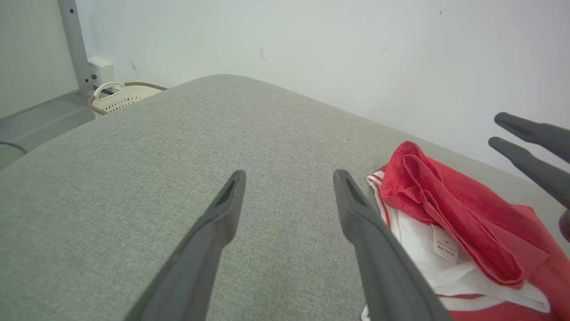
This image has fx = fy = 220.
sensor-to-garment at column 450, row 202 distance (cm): 18.1
